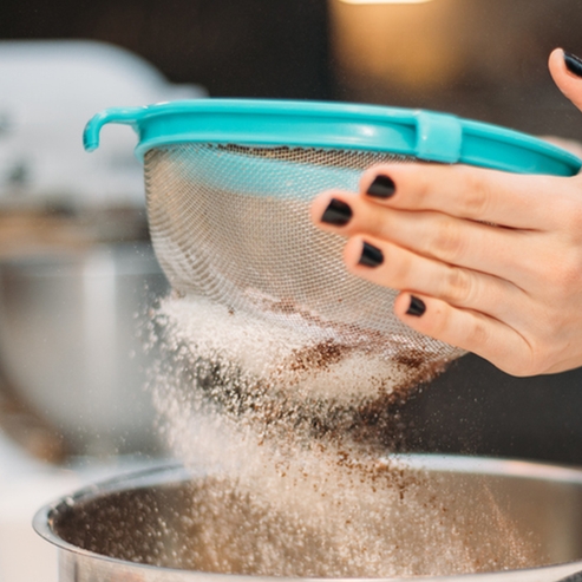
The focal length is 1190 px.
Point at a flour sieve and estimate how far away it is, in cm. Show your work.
Location: (270, 193)
Edge pixels: (84, 142), (576, 171)
Size in the image = sqrt((576 - 84)^2 + (171 - 142)^2) = 493 px
Actual size: about 18.5 cm
Depth = focal length * actual size / size in the image = 1190 * 18.5 / 493 = 44.7 cm
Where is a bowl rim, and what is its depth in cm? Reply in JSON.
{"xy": [418, 458], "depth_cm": 51.6}
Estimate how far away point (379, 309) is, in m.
0.459
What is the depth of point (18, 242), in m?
1.203
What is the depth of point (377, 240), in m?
0.392
